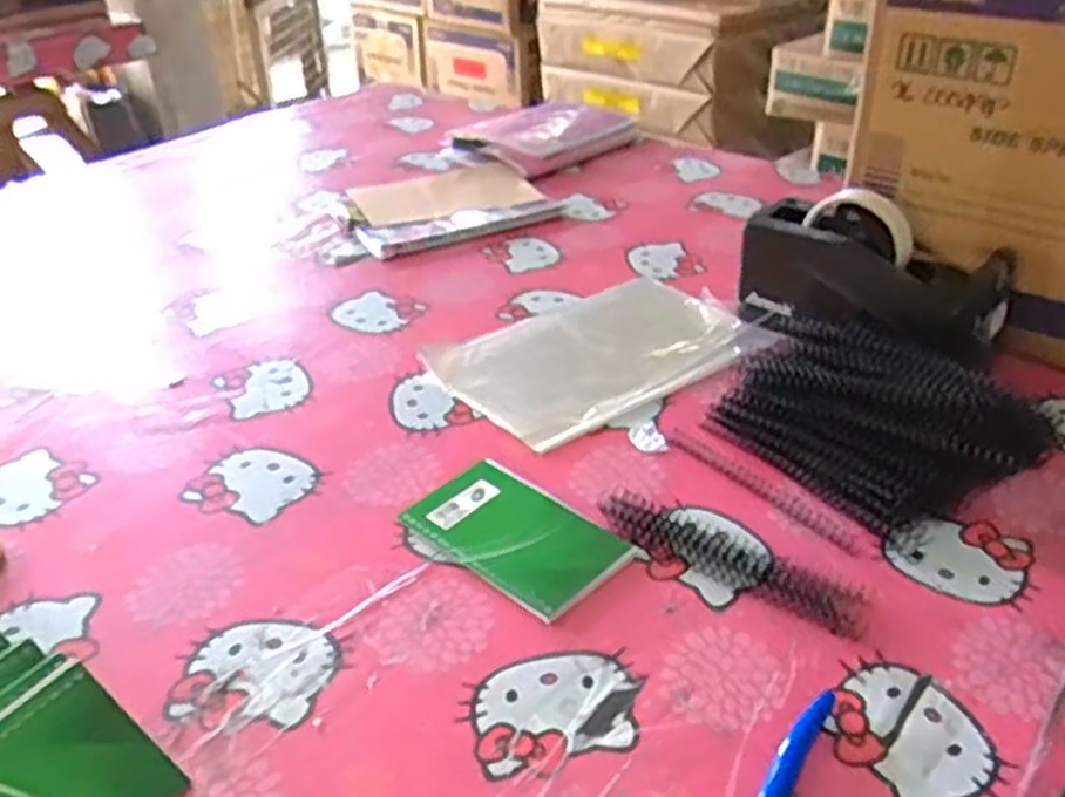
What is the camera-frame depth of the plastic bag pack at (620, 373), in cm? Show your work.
Edges: (424, 361), (779, 338)
True span across the line of sight ≈ 29.5 cm
Apparent span = sqrt((779 - 424)^2 + (361 - 338)^2) = 356 px
Focal length ≈ 930 px
Depth = focal length * true span / apparent span = 930 * 29.5 / 356 = 77.1 cm
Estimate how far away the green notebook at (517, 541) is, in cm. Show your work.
Edges: (399, 515), (635, 553)
True span across the line of sight ≈ 14.9 cm
Apparent span = sqrt((635 - 399)^2 + (553 - 515)^2) = 239 px
Depth = focal length * true span / apparent span = 930 * 14.9 / 239 = 58.0 cm
